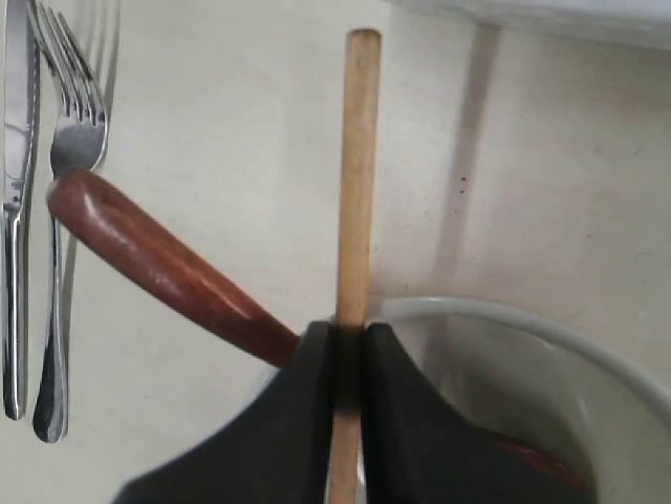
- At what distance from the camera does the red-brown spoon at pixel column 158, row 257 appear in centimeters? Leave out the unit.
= 11.5
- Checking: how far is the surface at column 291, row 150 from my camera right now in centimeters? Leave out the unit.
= 18.4
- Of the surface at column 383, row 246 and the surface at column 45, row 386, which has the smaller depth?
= surface at column 383, row 246
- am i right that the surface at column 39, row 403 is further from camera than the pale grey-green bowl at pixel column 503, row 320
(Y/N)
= Y
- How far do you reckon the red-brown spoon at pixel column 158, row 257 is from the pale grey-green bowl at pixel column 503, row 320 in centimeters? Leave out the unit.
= 11.0
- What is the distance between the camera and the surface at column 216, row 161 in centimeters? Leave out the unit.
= 19.5
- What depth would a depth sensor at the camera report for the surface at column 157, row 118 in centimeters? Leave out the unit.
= 20.0
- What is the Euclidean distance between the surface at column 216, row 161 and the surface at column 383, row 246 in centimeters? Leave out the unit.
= 7.1
